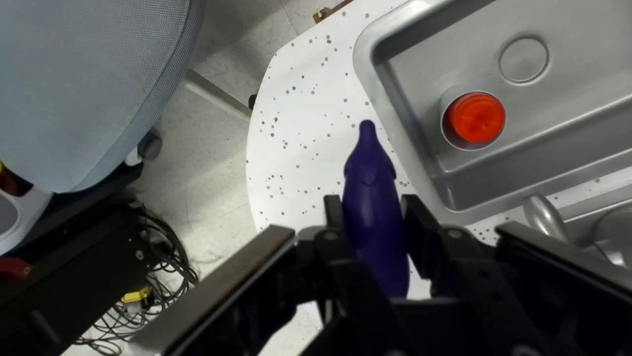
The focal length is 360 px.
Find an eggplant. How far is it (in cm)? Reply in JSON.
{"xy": [371, 207], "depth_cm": 14.9}
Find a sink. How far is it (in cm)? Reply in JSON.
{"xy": [567, 89], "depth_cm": 32.9}
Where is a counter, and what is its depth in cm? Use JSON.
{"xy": [291, 168], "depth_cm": 33.9}
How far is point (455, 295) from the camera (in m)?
0.106
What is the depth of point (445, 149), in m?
0.359
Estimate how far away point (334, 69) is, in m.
0.297
